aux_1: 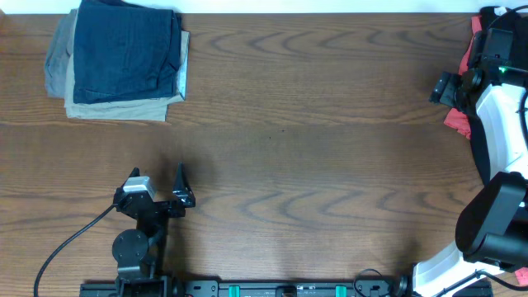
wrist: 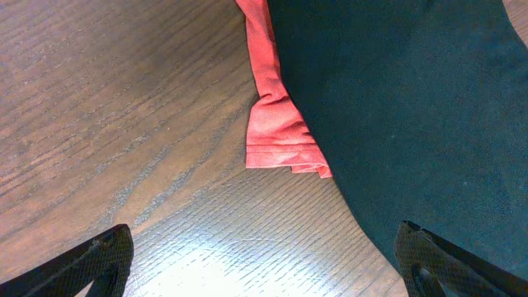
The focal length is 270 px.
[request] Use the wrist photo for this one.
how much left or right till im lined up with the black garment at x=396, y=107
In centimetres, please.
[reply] right: 12.0cm
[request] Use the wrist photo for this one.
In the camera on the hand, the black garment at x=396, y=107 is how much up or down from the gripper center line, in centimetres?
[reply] up: 0.4cm
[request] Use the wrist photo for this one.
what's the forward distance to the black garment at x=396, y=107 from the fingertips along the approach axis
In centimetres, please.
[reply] 16.1cm
